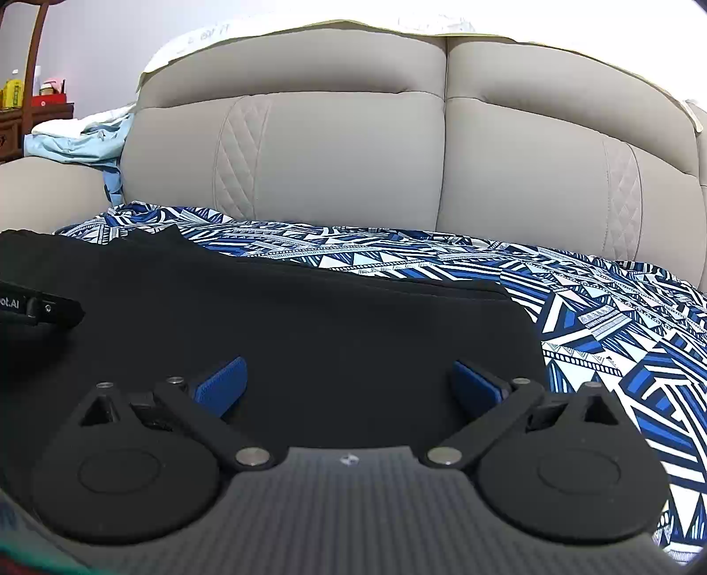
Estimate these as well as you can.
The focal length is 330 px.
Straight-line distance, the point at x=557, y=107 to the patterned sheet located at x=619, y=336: 17.5in.
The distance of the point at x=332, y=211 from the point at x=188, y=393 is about 17.0in.
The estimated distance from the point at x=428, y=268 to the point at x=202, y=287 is 7.4in.
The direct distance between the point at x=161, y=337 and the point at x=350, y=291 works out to 4.6in.
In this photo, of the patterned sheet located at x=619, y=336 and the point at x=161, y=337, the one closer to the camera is the point at x=161, y=337.
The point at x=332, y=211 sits 19.3in from the camera.
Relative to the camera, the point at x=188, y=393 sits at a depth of 3.4in.
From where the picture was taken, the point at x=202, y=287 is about 8.4in away.
